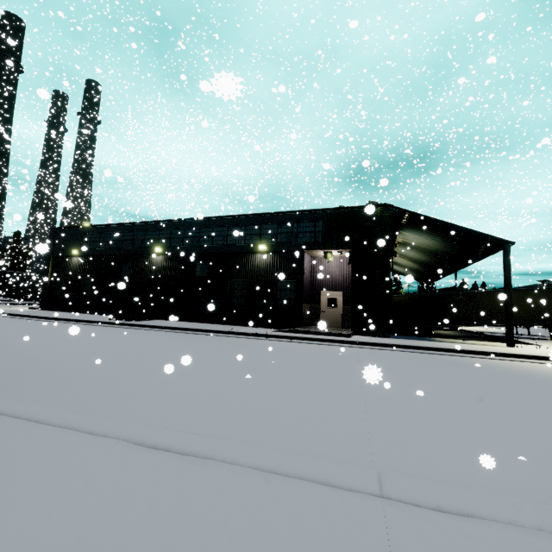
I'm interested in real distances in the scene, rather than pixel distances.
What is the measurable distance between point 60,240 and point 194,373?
89.7ft

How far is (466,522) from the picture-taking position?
1977mm

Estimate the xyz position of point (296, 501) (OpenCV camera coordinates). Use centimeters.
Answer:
(15, 172, 211)

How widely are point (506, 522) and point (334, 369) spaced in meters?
6.13

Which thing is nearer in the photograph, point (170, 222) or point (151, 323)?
point (151, 323)

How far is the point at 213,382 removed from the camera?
6.08m

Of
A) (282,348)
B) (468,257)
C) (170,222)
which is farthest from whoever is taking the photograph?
(170,222)

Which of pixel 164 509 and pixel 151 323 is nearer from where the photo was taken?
pixel 164 509

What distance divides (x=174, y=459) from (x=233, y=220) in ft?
61.2

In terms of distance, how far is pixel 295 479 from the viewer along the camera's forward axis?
7.79ft

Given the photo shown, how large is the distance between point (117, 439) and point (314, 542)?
7.28 ft

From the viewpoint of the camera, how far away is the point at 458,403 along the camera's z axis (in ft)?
18.1

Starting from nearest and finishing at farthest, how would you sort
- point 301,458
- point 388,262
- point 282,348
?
point 301,458 < point 282,348 < point 388,262

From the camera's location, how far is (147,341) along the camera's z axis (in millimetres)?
11820

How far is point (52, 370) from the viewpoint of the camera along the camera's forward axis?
255 inches

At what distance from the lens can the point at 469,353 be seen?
12055mm

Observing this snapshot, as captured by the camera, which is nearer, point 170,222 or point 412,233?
point 412,233

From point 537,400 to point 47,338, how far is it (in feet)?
51.9

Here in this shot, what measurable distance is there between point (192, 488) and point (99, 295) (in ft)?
85.1

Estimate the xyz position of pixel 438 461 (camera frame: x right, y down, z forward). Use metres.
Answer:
(1.95, 2.22, 3.30)

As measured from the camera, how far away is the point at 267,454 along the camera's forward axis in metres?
2.68

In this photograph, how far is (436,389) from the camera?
21.1 feet

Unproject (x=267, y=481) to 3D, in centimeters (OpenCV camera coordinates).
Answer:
(-7, 174, 234)
